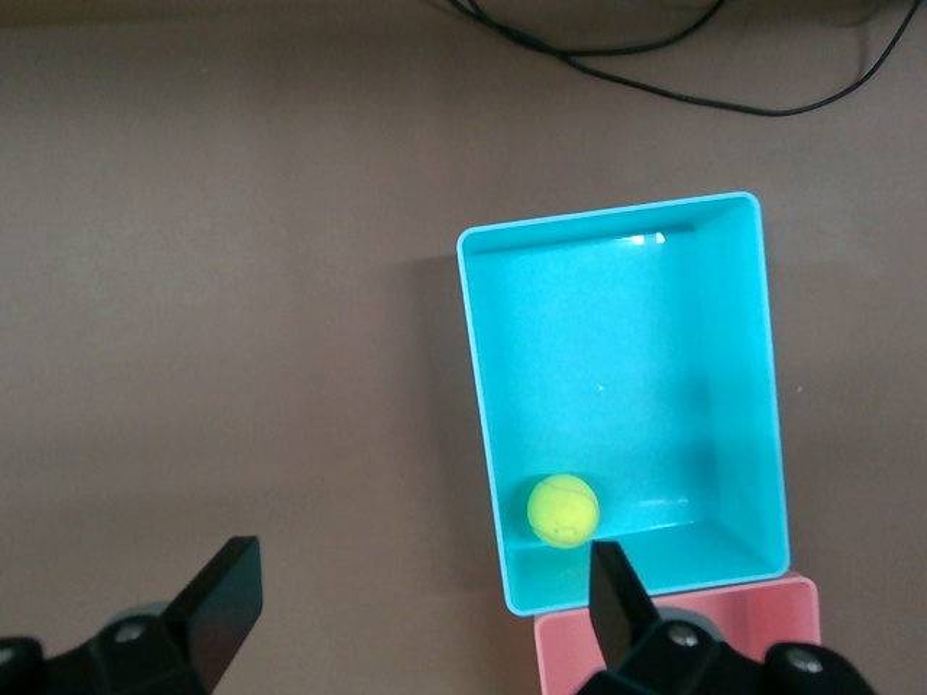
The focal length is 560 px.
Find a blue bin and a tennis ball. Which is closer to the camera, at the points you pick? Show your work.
Blue bin: pixel (623, 348), depth: about 54.7 cm
Tennis ball: pixel (562, 511), depth: about 49.6 cm
Compare the depths: 49.6 < 54.7
Closer: tennis ball
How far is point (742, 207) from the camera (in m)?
0.453
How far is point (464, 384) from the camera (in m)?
0.546
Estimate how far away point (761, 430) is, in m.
0.472
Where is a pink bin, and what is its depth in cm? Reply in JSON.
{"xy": [562, 655], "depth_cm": 56.4}
